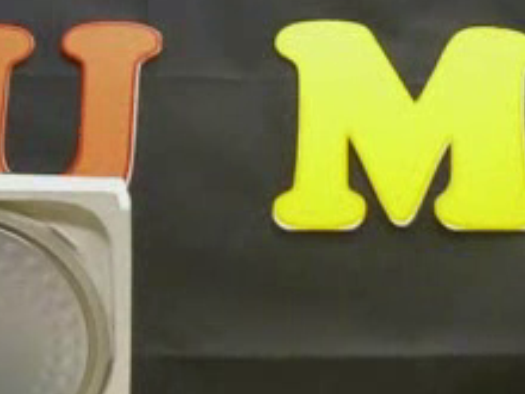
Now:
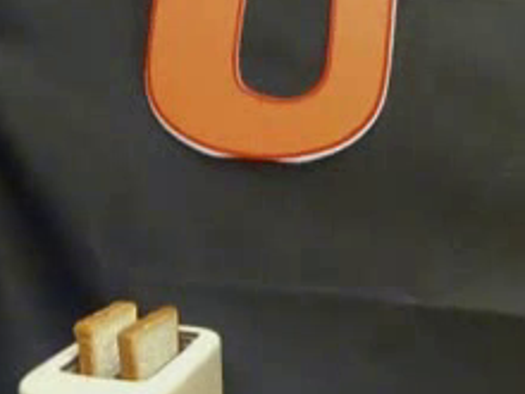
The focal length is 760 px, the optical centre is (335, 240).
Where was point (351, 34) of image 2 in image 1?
[100, 119]
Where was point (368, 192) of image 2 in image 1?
hidden
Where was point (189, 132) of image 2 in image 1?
out of view
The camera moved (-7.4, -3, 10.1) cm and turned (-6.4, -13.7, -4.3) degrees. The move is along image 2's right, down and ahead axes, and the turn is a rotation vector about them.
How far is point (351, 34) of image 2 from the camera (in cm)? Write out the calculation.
In image 1: (100, 119)
Lens distortion: too large to triangulate
Estimated depth ≈ 77.8 cm
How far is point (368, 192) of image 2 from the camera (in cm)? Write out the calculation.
In image 1: hidden, so can't triangulate
Estimated depth ≈ 78.6 cm
